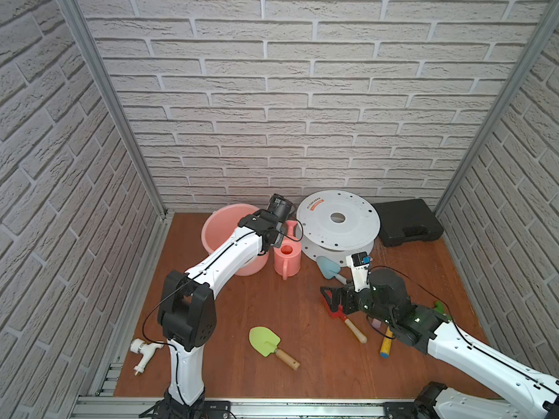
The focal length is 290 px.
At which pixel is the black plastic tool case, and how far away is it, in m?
(404, 220), 1.110 m
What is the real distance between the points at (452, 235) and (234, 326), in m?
0.92
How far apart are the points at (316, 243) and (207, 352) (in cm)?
48.9
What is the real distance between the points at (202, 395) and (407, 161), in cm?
100.3
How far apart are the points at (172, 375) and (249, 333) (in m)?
0.32
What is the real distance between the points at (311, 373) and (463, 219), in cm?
80.2
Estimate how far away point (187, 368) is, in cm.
57.4
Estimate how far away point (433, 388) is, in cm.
68.4
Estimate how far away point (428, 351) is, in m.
0.55
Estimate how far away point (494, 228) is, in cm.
93.4
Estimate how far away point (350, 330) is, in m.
0.89
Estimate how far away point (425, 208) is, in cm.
118.7
